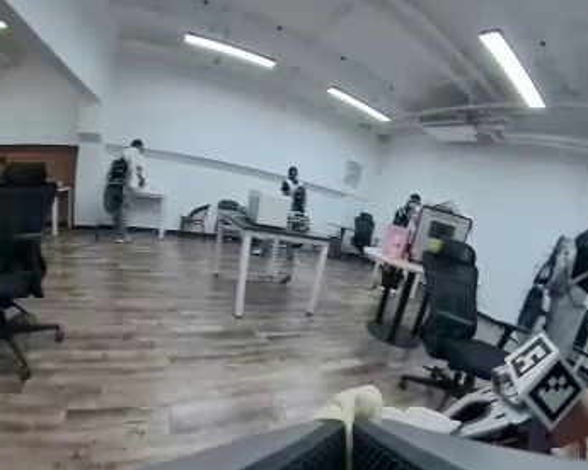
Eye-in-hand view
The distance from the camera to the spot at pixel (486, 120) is 321.1 cm.
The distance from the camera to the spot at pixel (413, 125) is 455.3 cm.
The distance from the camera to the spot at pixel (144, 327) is 162.5 cm.
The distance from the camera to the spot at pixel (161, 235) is 434.0 cm.
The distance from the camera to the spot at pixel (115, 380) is 107.9 cm.
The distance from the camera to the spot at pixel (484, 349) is 111.8 cm.
